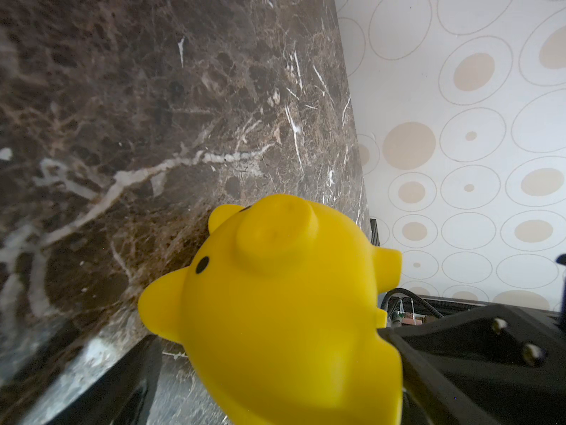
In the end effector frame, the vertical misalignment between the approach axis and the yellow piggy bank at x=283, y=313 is 2.5 centimetres up.
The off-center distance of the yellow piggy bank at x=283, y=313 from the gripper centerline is 0.4 centimetres to the right.
